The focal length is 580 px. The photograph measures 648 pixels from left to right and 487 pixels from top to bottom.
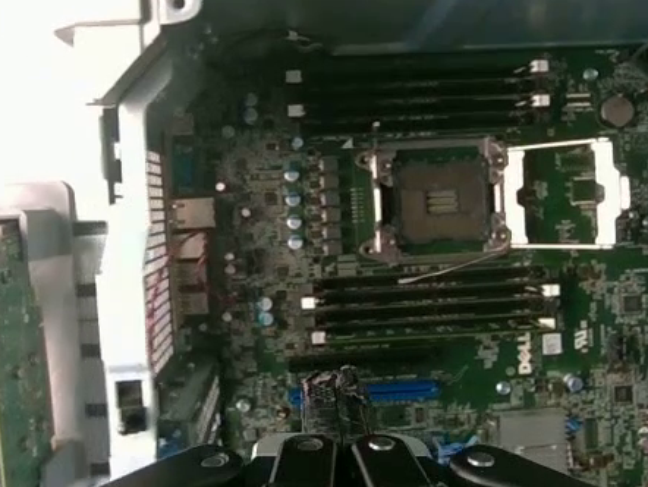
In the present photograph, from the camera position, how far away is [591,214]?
368 millimetres

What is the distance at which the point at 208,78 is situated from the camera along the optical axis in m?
0.346

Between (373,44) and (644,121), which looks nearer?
(373,44)

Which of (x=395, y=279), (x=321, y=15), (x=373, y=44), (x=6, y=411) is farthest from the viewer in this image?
(x=395, y=279)

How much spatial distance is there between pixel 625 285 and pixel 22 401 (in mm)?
370

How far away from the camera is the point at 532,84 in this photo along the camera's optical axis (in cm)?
34.9

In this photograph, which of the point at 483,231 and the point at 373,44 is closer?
the point at 373,44

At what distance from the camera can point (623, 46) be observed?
14.15 inches

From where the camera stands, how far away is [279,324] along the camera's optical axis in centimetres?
36.0

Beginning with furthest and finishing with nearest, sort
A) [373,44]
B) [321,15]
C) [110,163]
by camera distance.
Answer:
[373,44] → [321,15] → [110,163]

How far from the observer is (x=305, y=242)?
14.08 inches

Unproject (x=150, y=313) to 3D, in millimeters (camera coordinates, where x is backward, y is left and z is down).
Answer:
(-213, 65, 26)

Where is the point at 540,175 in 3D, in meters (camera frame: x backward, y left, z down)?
(-0.365, -0.136, -0.043)

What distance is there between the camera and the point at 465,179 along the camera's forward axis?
360 mm

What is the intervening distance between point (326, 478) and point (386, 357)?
0.900 ft

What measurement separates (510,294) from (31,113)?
32.5 centimetres

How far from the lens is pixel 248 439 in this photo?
363 millimetres

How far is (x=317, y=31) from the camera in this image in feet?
0.983

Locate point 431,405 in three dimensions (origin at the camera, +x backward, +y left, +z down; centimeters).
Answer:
(-37.0, -6.8, 10.3)

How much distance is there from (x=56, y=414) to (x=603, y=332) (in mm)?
356

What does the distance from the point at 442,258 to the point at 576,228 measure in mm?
89

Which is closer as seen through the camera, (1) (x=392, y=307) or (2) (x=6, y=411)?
(2) (x=6, y=411)
